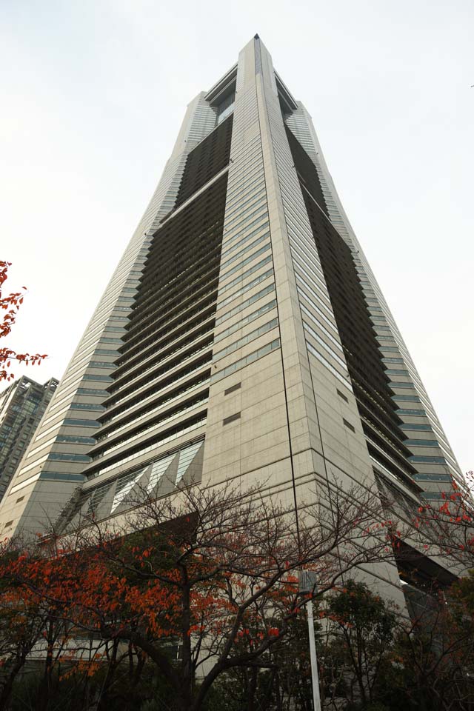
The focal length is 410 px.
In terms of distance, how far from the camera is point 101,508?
4147cm

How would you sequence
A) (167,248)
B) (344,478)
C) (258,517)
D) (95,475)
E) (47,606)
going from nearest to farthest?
(47,606) < (258,517) < (344,478) < (95,475) < (167,248)

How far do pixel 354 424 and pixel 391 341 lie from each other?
1410 inches

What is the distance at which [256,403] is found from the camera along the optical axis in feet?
107

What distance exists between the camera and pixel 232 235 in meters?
54.9

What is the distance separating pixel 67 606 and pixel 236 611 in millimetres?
5561

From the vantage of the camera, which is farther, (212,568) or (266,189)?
(266,189)

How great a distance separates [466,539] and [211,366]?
95.1 ft

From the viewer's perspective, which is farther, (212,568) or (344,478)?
(344,478)

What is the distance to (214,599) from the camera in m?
20.2

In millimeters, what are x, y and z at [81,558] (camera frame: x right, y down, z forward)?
(-7121, 9297, 19000)

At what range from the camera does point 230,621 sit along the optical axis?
15.4 meters

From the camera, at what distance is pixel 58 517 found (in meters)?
43.2

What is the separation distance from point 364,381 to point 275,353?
20.2m

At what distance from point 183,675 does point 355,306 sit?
60.0 m

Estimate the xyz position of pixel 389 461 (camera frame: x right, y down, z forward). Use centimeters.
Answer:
(1660, 1159, 4516)

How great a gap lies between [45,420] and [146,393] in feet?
55.2

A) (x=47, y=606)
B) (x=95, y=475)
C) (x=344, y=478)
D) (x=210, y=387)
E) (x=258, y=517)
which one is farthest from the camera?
(x=95, y=475)

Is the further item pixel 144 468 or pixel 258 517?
pixel 144 468

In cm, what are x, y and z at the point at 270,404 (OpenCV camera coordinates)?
(256, 375, 3150)

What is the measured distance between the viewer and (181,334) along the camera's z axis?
53.2m

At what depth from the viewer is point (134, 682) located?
51.5 feet

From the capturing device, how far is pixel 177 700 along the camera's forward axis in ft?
30.9
